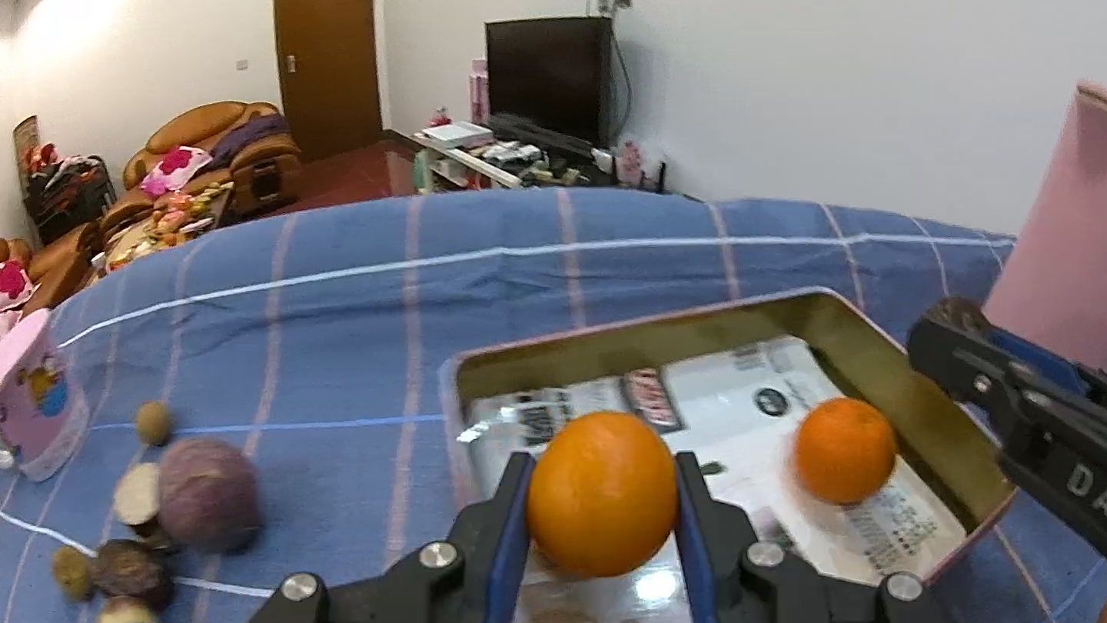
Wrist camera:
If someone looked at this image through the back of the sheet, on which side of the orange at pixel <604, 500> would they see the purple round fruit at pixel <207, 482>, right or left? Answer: right
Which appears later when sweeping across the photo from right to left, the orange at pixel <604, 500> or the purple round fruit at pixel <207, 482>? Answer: the purple round fruit
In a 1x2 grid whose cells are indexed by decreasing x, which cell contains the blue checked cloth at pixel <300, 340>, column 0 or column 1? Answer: column 1
